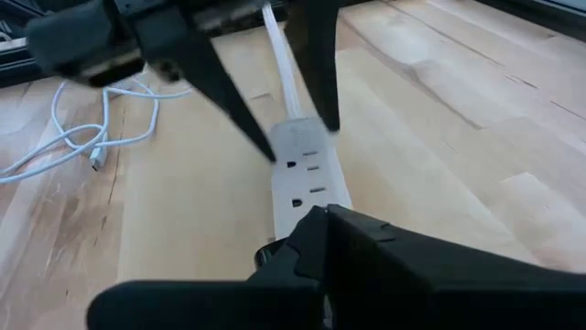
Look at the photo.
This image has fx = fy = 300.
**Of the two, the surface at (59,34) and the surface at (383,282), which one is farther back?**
The surface at (59,34).

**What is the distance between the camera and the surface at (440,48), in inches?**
15.4 in.

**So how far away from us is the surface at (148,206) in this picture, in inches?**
10.7 in.

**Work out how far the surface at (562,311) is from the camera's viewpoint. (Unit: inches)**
1.3 in.

